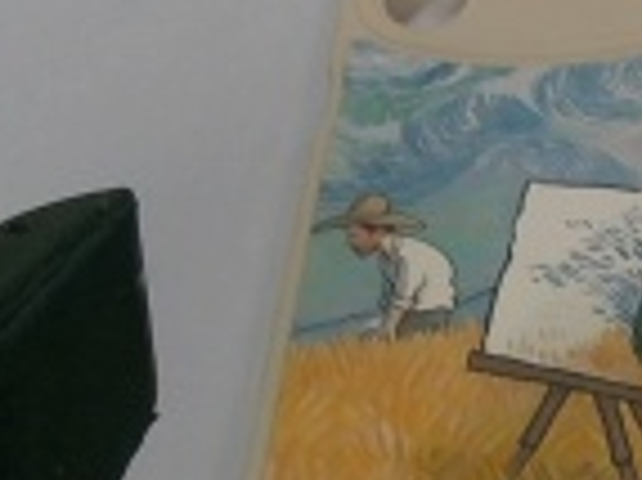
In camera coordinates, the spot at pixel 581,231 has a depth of 6.7 inches.
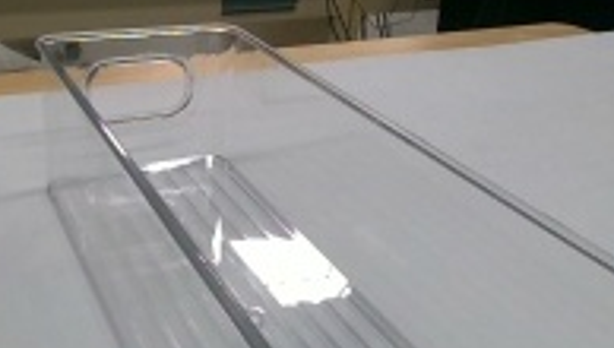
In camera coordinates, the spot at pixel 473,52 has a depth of 23.4 inches.
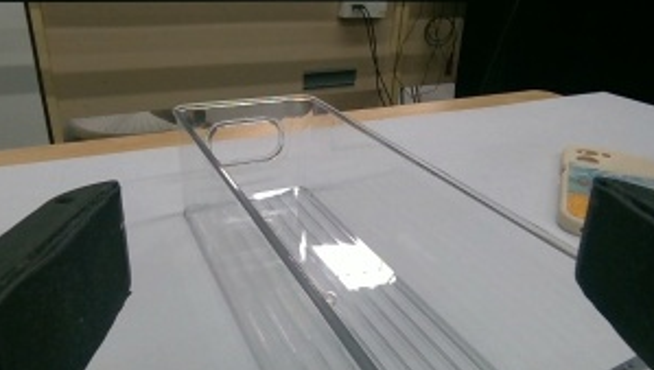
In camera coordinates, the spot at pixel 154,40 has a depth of 53.7 inches.
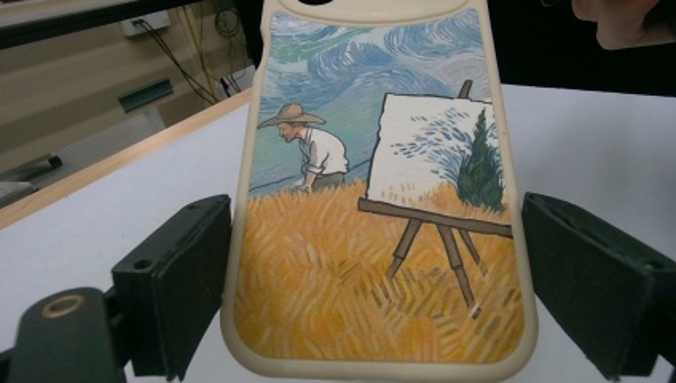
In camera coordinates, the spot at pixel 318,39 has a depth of 4.3 inches.
